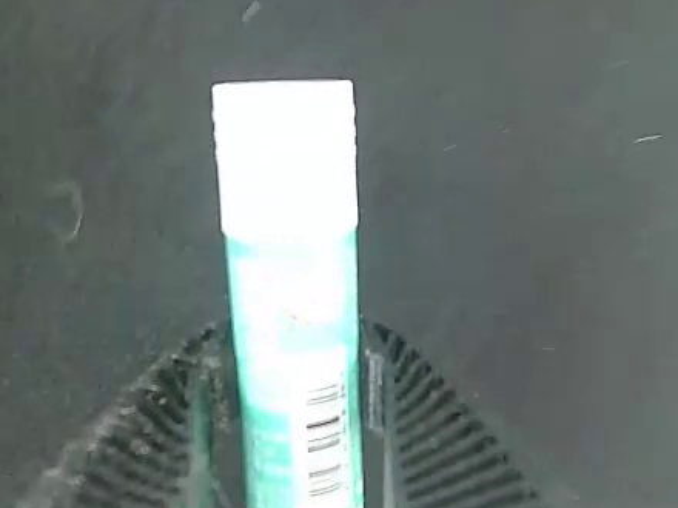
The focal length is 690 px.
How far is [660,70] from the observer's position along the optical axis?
218 mm

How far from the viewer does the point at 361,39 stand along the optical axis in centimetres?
18.2

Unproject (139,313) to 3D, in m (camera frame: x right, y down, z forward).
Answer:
(-0.046, 0.014, 0.162)

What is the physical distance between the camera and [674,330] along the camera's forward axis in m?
0.22

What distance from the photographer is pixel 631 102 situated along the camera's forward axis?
0.21 m

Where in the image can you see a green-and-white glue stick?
(284, 227)

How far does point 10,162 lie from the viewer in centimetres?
15.3

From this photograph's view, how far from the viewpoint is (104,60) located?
160mm

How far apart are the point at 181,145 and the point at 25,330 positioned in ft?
0.18

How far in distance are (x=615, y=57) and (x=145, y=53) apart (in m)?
0.14

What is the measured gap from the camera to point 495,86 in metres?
0.20

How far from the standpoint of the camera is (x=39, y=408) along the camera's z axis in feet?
0.51

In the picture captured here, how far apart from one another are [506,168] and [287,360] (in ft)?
0.34

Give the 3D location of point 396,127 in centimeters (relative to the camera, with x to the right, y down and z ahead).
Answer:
(1.6, -3.4, 18.6)
